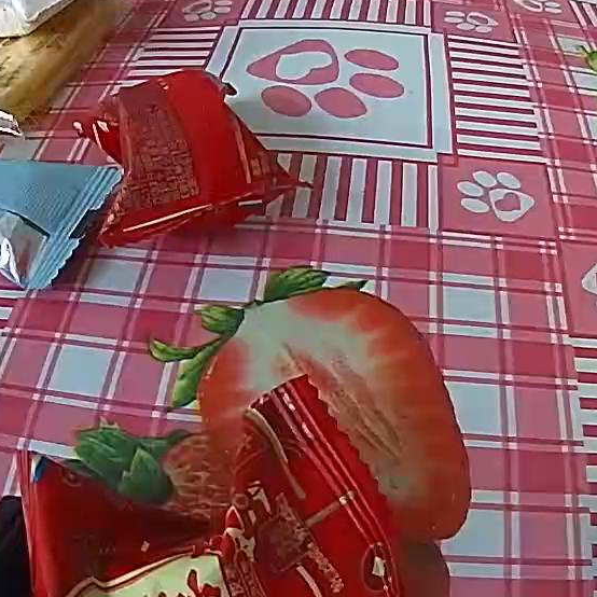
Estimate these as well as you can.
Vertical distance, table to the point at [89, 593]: 1.0 inches
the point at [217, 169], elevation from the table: 0.8 inches
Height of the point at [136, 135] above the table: 1.1 inches
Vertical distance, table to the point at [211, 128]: 1.0 inches
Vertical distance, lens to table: 4.5 inches
